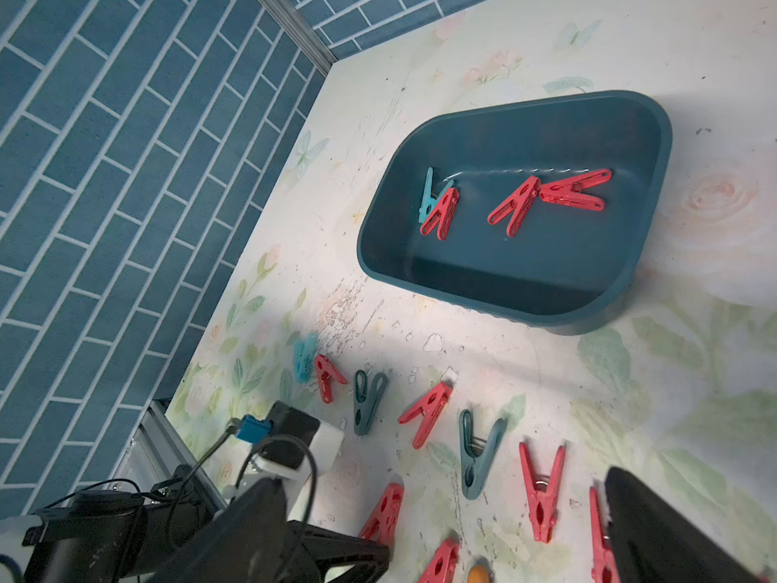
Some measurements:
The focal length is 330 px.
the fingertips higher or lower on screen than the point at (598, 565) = higher
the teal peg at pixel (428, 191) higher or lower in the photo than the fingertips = higher
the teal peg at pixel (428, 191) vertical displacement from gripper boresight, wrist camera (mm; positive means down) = -21
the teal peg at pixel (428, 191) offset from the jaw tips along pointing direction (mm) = 314
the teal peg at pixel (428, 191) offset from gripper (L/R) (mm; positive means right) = -10
